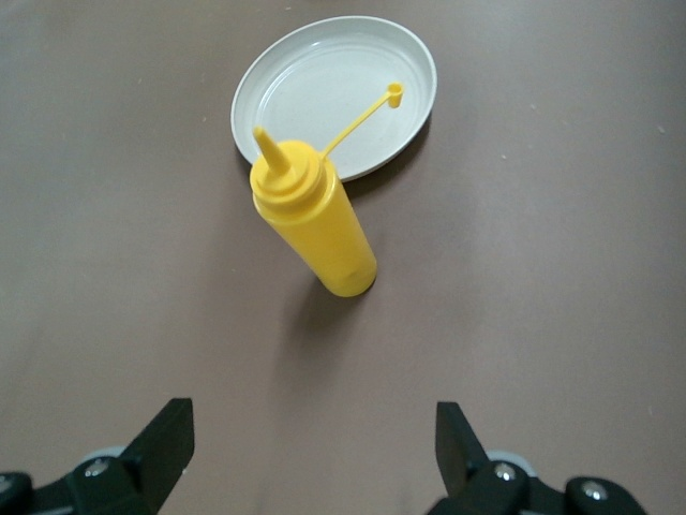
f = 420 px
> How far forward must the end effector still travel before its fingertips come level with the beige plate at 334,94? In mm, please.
271 mm
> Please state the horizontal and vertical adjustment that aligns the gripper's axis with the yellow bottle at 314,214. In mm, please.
left: 5 mm, up: 77 mm
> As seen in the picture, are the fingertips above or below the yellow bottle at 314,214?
below
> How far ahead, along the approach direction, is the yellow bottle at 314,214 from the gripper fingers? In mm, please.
61 mm
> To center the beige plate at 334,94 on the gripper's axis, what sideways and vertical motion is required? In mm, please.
right: 3 mm, up: 193 mm
